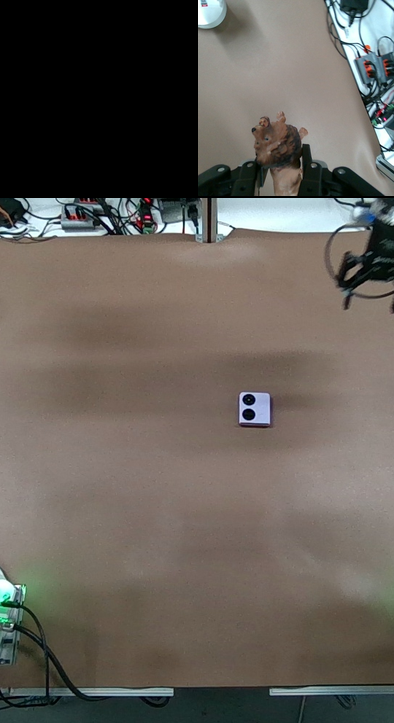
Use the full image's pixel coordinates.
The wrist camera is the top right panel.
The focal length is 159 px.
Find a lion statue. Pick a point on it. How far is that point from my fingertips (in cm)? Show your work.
Where the fingertips would meet: at (285, 159), depth ≈ 16.4 cm
Lion statue: at (278, 148), depth ≈ 11.0 cm
Forward = object depth − fingertip depth = 11.0 − 16.4 = -5.4 cm
Right of the fingertips ≈ -0.1 cm
Down from the fingertips ≈ -2.9 cm
Distance = √(forward² + right² + down²) = √((-5.4)² + (-0.1)² + (-2.9)²) = 6.1 cm
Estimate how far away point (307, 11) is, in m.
0.477
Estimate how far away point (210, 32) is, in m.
0.428
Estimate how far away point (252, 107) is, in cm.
49.2
